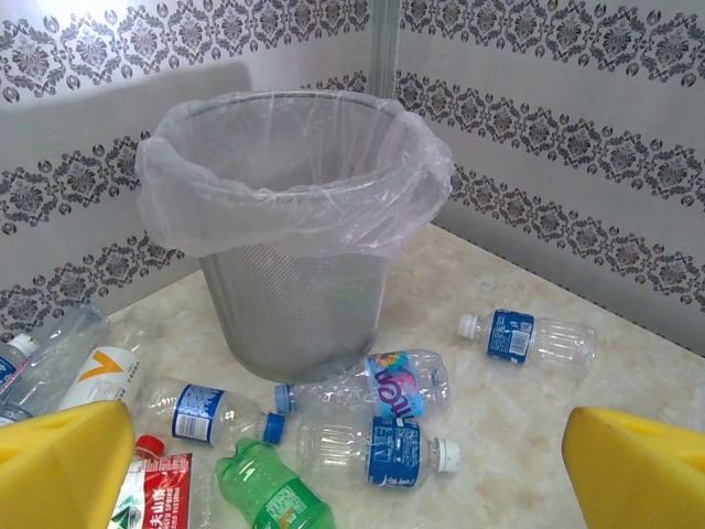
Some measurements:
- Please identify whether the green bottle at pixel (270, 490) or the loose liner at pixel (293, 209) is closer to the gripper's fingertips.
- the loose liner
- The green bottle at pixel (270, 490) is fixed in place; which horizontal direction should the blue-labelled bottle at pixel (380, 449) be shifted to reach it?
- left
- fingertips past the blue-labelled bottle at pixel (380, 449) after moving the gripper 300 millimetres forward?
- yes
